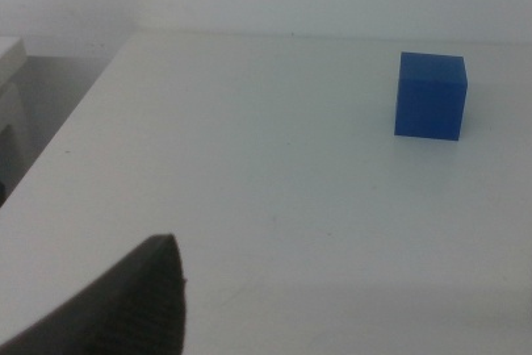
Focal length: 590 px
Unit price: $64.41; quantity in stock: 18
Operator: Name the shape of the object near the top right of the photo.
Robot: A cube
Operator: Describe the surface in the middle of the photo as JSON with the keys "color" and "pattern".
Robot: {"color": "white", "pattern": "plain"}
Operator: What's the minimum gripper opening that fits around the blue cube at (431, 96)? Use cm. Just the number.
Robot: 5.2
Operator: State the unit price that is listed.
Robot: The unit price is $64.41.
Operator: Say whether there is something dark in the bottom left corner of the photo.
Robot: Yes, there is.
